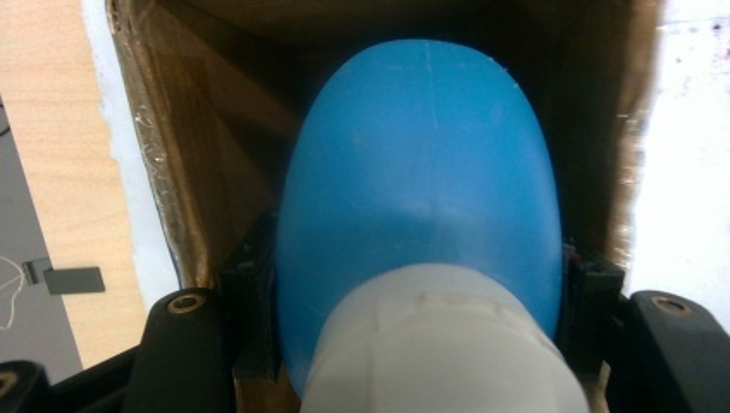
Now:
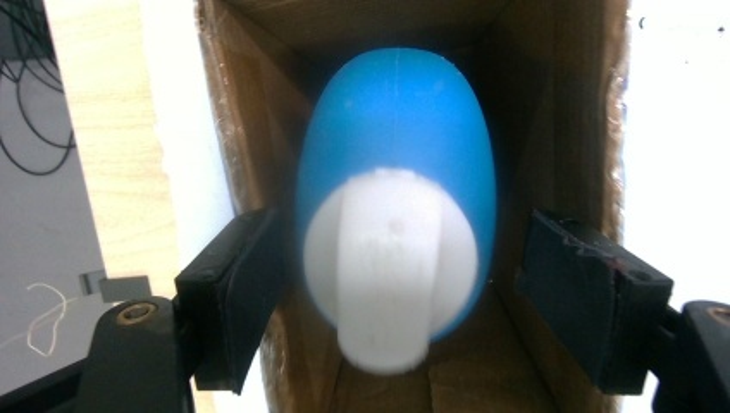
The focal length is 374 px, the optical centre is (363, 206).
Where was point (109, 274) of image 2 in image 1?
[55, 264]
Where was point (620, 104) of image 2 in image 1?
[638, 149]
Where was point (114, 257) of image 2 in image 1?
[60, 246]
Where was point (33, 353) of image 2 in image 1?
out of view
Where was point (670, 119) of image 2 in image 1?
[659, 124]
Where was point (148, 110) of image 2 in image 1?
[93, 86]
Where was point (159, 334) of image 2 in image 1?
on the gripper
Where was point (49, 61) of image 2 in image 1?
out of view
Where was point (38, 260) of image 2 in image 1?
out of view
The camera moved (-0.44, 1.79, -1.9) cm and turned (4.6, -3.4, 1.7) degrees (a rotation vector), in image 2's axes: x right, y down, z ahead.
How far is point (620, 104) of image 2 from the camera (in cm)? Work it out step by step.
In image 1: (638, 149)
Lens distortion: small
Corrected for the turn = (638, 149) rotated by (-4.6, 3.4, -1.7) degrees = (669, 169)
Shift in y = 169 - 104 = 65 px
Pixels from centre = 169 - 206 = -37 px
Depth = (focal length × move down - pixels from centre × move ahead) / shift = (374 × 1.79 - (-37) × (-1.9)) / 65 = (669.46 - 70.3) / 65 = 599.16 / 65 = 9.2 cm
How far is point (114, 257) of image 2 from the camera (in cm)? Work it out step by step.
In image 1: (60, 246)
Lens distortion: small
Corrected for the turn = (60, 246) rotated by (-4.6, 3.4, -1.7) degrees = (93, 283)
Shift in y = 283 - 257 = 26 px
Pixels from centre = 283 - 206 = 77 px
Depth = (focal length × move down - pixels from centre × move ahead) / shift = (374 × 1.79 - 77 × (-1.9)) / 26 = (669.46 - (-146.3)) / 26 = 815.76 / 26 = 31.4 cm
